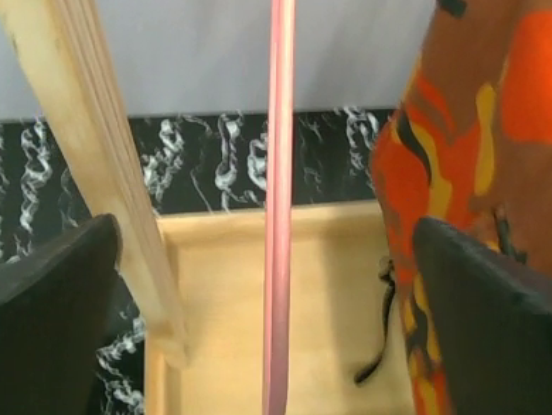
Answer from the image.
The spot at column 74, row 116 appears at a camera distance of 192 mm.
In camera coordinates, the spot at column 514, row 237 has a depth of 294 mm.
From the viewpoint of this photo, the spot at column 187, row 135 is 674 mm away.
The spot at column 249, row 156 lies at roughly 664 mm from the camera.
